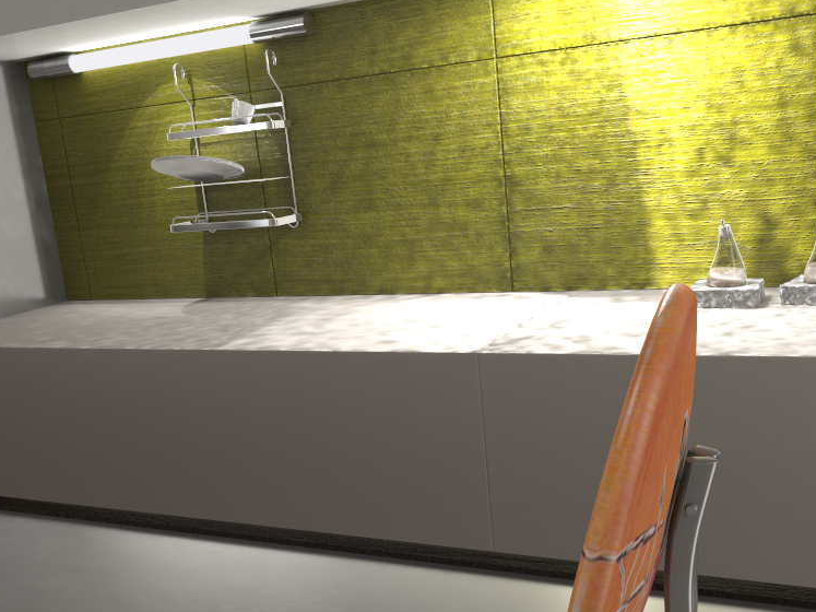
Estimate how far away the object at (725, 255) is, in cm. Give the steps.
Edge pixels: (725, 222), (723, 287)
Physical span ≈ 10.0 cm
Span in the image = √((725 − 723)² + (287 − 222)²) = 65 px
Focal length ≈ 970 px
Distance = focal length × physical span / span in the image = 970 × 10.0 / 65 = 149.2 cm
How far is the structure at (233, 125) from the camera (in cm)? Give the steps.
Edge pixels: (266, 50), (266, 229)
Physical span ≈ 35.4 cm
Span in the image = 229 − 50 = 179 px
Distance = focal length × physical span / span in the image = 970 × 35.4 / 179 = 191.8 cm
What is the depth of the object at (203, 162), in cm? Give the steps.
Edge pixels: (151, 167), (243, 167)
Physical span ≈ 18.2 cm
Span in the image = 243 − 151 = 92 px
Distance = focal length × physical span / span in the image = 970 × 18.2 / 92 = 191.9 cm
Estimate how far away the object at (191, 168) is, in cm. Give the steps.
Edge pixels: (151, 162), (243, 173)
Physical span ≈ 18.5 cm
Span in the image = √((243 − 151)² + (173 − 162)²) = 93 px
Distance = focal length × physical span / span in the image = 970 × 18.5 / 93 = 193.0 cm
